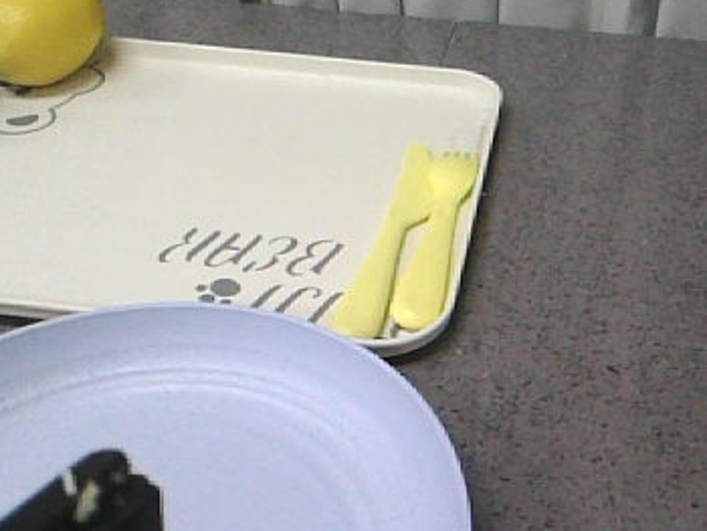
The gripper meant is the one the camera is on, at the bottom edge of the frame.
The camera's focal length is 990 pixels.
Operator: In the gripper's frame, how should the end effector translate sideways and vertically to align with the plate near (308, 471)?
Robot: left 2.4in, then down 5.3in
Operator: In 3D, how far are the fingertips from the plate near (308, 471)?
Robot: 10.1in
